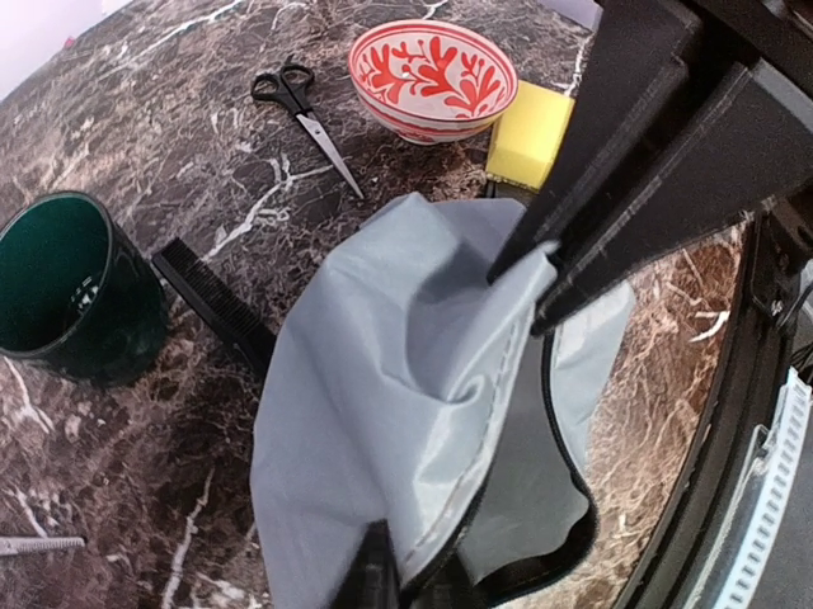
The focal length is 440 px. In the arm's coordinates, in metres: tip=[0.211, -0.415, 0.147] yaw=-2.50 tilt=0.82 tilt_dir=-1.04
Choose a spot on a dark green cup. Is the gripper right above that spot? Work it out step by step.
Dark green cup: at (106, 329)
Going straight down, the gripper lands at: (406, 536)
Offset right in the picture ≈ -0.128 m
Offset up in the picture ≈ 0.072 m
Picture right, in the arm's axes = (cos(yaw), sin(yaw)) = (cos(-2.50), sin(-2.50)) = (-0.801, -0.598)
Picture up, in the arm's axes = (-sin(yaw), cos(yaw)) = (0.598, -0.801)
Move = offset right * picture right + offset up * picture up = -0.128 * (-0.801, -0.598) + 0.072 * (0.598, -0.801) = (0.146, 0.019) m
Goal = tip + move = (0.211, -0.415) + (0.146, 0.019) = (0.357, -0.396) m
Length of the move = sqrt(0.146^2 + 0.019^2) = 0.147 m
Lined up (within 0.02 m)? 0.147 >= 0.02, so no
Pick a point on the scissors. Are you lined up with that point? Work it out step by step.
Scissors: at (283, 88)
Going straight down, the gripper lands at: (406, 536)
Offset right in the picture ≈ -0.076 m
Offset up in the picture ≈ 0.294 m
Picture right, in the arm's axes = (cos(yaw), sin(yaw)) = (cos(-2.50), sin(-2.50)) = (-0.801, -0.598)
Picture up, in the arm's axes = (-sin(yaw), cos(yaw)) = (0.598, -0.801)
Move = offset right * picture right + offset up * picture up = -0.076 * (-0.801, -0.598) + 0.294 * (0.598, -0.801) = (0.237, -0.190) m
Goal = tip + move = (0.211, -0.415) + (0.237, -0.190) = (0.448, -0.605) m
Length of the move = sqrt(0.237^2 + (-0.190)^2) = 0.304 m
Lined up (within 0.02 m)? 0.304 >= 0.02, so no
